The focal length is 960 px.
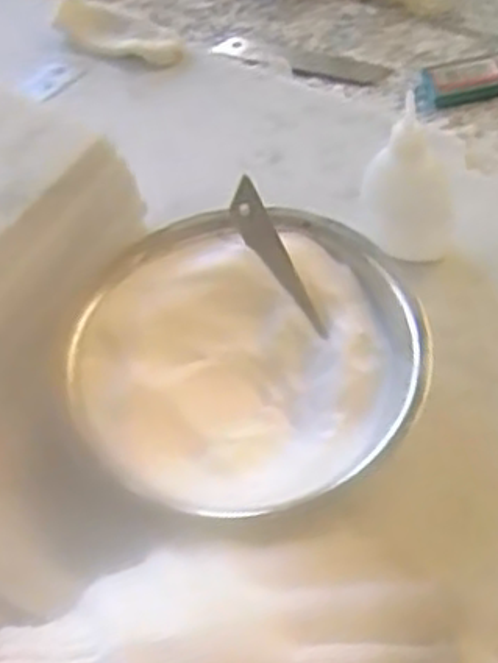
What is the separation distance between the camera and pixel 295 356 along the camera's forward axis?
422 mm

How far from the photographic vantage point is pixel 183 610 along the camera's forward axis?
33.7 cm

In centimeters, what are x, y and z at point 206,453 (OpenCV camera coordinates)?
(-1.7, 5.1, 40.4)

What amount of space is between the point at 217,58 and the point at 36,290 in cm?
20.8

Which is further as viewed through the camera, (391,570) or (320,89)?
(320,89)

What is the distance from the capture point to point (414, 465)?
0.41 m

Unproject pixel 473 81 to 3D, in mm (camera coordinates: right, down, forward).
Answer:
(125, -138, 532)

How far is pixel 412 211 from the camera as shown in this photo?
43.9 cm

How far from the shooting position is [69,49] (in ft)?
1.87

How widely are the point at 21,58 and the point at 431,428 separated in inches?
12.74

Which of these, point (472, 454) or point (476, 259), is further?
point (476, 259)

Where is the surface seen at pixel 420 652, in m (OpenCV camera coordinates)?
(0.062, 0.117, 0.337)

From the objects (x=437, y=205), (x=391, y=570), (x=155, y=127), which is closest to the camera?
(x=391, y=570)

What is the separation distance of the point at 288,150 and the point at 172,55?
95 millimetres

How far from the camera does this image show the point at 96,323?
1.387ft

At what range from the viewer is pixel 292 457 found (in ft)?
1.31

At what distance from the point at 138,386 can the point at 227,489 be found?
0.06 metres

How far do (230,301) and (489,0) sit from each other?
27.6cm

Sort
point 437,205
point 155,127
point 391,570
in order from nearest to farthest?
point 391,570 < point 437,205 < point 155,127

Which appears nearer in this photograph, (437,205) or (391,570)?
(391,570)

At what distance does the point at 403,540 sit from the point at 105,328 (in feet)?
0.51

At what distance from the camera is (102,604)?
351 mm

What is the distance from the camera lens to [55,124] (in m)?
0.43
